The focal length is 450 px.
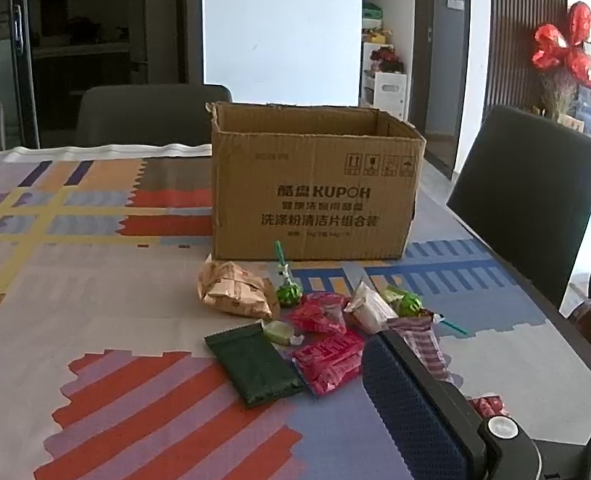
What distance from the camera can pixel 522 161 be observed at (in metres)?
0.893

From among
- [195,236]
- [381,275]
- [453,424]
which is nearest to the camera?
[453,424]

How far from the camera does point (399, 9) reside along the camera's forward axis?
362.0 centimetres

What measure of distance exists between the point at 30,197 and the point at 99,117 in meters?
0.402

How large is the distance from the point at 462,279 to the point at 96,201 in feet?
1.695

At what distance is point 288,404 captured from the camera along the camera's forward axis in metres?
0.327

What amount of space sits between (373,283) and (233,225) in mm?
167

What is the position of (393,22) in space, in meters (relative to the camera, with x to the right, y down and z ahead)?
(1.022, -1.978, 3.785)

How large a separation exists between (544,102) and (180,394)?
118.07 inches

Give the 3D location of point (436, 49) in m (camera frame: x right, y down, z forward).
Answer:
(1.306, -1.573, 3.492)

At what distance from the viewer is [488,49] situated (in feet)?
7.890

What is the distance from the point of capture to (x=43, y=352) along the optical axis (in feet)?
1.086

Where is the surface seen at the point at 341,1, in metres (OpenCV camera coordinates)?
(0.213, -0.864, 1.489)

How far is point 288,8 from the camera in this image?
146.8 centimetres

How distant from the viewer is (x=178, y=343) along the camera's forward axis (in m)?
0.372

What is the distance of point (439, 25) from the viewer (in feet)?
11.112

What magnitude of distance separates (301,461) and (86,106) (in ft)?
3.080

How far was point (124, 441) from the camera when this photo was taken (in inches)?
10.68

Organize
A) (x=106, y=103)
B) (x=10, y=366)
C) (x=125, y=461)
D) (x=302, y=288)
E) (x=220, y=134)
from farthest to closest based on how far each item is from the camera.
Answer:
1. (x=106, y=103)
2. (x=302, y=288)
3. (x=220, y=134)
4. (x=10, y=366)
5. (x=125, y=461)

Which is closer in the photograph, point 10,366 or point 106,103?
point 10,366

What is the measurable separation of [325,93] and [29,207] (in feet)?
4.241

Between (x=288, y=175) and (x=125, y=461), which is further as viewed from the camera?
(x=288, y=175)

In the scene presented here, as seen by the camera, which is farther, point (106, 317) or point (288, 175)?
point (288, 175)
